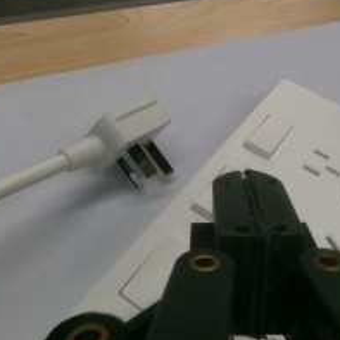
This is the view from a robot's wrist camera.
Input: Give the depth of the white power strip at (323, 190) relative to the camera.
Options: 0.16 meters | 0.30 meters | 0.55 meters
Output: 0.16 meters
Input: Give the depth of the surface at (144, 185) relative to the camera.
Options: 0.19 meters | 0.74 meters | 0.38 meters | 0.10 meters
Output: 0.19 meters
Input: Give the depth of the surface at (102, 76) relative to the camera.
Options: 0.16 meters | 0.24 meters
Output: 0.24 meters
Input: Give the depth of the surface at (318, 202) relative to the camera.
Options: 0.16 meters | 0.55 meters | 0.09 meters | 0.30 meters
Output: 0.16 meters
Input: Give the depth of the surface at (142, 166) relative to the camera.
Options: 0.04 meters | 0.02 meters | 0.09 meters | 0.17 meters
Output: 0.17 meters
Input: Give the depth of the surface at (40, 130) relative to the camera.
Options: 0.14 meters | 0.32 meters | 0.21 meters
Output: 0.21 meters
